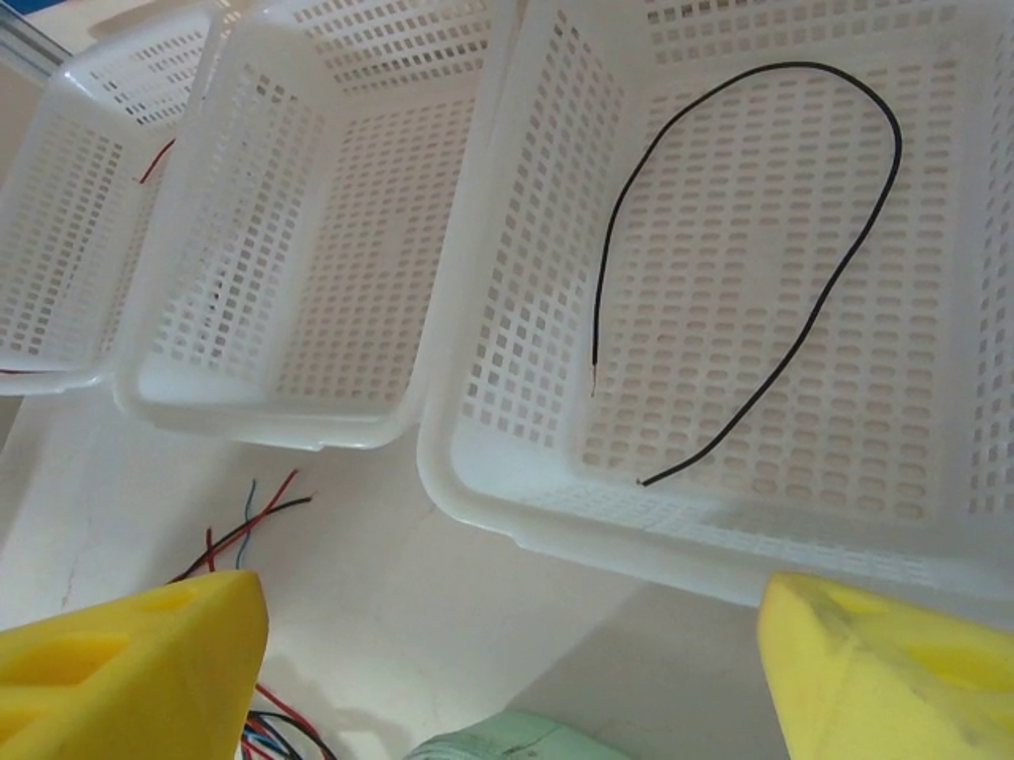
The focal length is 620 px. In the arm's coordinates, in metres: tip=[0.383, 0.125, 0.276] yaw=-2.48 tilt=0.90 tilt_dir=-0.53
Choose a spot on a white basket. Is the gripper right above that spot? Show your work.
White basket: at (867, 471)
Going straight down, the gripper lands at: (723, 605)
Error right in the picture ≈ 0.074 m
Error up in the picture ≈ 0.061 m
Picture right, in the arm's axes = (cos(yaw), sin(yaw)) = (cos(-2.48), sin(-2.48)) = (-0.789, -0.614)
Picture up, in the arm's axes = (-sin(yaw), cos(yaw)) = (0.614, -0.789)
Move = error right · picture right + error up · picture up = 0.074 · (-0.789, -0.614) + 0.061 · (0.614, -0.789) = (-0.021, -0.094) m
Target = tip + move = (0.383, 0.125) + (-0.021, -0.094) = (0.362, 0.031) m
Distance to move = √((-0.021)² + (-0.094)²) = 0.096 m
Lined up (within 0.02 m)? 0.096 ≥ 0.02, so no
